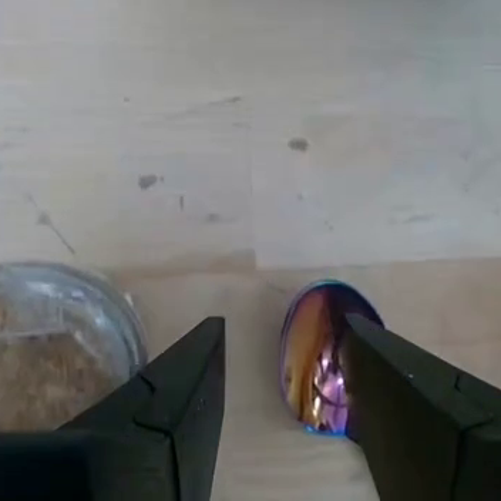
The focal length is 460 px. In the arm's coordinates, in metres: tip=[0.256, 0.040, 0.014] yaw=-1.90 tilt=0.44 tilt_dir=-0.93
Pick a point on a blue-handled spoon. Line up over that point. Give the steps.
Blue-handled spoon: at (315, 362)
Spot straight below the gripper: (250, 317)
Offset right in the picture ≈ 0.012 m
Offset up in the picture ≈ -0.010 m
Picture right, in the arm's axes = (cos(yaw), sin(yaw)) = (cos(-1.90), sin(-1.90)) = (-0.323, -0.946)
Picture up, in the arm's axes = (-sin(yaw), cos(yaw)) = (0.946, -0.323)
Move = offset right · picture right + offset up · picture up = 0.012 · (-0.323, -0.946) + (-0.010) · (0.946, -0.323) = (-0.013, -0.008) m
Target = tip + move = (0.256, 0.040) + (-0.013, -0.008) = (0.243, 0.032) m
Distance to move = √((-0.013)² + (-0.008)²) = 0.015 m
Already lined up (within 0.02 m)? 0.015 < 0.02, so yes
